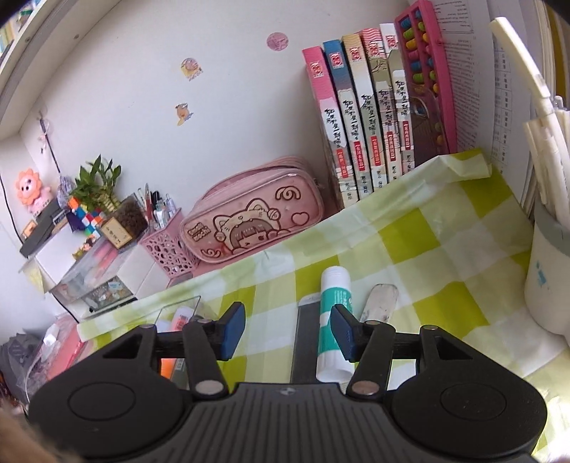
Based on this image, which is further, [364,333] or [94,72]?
[94,72]

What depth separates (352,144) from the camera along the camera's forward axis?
0.245 metres

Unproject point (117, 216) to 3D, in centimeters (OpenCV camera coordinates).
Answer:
(-30.4, -5.7, 40.6)

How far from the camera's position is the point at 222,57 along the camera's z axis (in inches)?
12.82

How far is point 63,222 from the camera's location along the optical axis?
394mm

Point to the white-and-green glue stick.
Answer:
(328, 341)

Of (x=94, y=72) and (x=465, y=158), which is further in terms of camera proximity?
(x=94, y=72)

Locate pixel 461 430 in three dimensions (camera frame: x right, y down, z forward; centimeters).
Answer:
(3.5, 3.7, 3.5)

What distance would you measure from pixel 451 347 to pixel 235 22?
45.6 cm

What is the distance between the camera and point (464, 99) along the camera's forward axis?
0.730 ft

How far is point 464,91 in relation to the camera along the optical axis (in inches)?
8.48

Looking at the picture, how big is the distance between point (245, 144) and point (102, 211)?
1.077ft

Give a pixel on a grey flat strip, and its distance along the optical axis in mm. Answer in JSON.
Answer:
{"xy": [304, 338], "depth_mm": 238}

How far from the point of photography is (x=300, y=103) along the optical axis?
14.54 inches

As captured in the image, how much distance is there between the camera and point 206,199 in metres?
0.387

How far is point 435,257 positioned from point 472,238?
1.81 inches

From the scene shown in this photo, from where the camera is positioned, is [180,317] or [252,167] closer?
[180,317]

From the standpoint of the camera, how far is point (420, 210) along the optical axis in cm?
27.0

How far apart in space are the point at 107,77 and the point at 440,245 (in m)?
0.576

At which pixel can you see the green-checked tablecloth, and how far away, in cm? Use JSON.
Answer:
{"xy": [409, 246], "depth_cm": 26.5}
